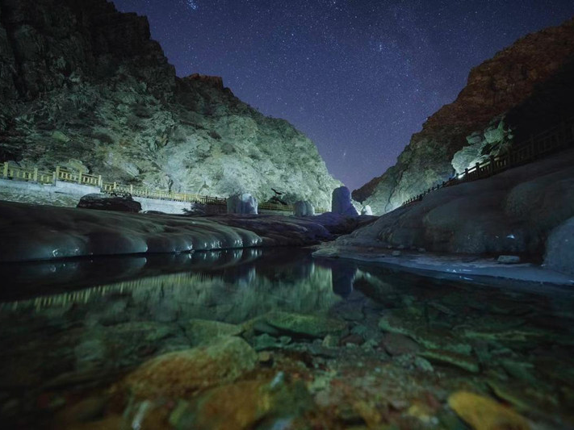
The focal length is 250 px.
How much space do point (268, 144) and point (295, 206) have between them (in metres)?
22.6

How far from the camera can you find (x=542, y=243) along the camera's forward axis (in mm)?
5219

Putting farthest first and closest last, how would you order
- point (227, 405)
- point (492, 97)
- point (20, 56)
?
point (492, 97)
point (20, 56)
point (227, 405)

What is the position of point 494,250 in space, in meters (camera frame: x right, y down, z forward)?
(5.28, 0.90, 6.00)

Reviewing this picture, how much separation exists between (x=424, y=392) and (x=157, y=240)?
29.4ft

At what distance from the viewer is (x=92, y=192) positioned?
853 inches

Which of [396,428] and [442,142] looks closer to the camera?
[396,428]

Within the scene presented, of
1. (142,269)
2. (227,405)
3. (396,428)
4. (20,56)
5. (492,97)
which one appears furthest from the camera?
(492,97)

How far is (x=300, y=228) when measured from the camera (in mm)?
16628

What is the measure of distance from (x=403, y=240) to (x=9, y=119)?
37.3 metres

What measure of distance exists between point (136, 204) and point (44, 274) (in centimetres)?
1517

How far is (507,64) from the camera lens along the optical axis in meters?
37.1

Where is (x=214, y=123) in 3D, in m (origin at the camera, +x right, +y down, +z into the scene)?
(-11.67, -14.83, 40.91)

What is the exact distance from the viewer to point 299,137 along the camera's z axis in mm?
51861

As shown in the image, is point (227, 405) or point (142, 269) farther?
point (142, 269)

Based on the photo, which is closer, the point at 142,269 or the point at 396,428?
the point at 396,428

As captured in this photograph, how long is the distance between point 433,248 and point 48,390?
27.8 feet

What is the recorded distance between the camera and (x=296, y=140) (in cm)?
5137

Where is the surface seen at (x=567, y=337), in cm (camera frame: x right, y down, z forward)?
(259, 113, 214)

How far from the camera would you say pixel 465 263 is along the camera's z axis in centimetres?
535

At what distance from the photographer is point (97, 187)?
72.8 ft

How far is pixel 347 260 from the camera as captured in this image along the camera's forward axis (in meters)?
8.22

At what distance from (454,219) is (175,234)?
947cm
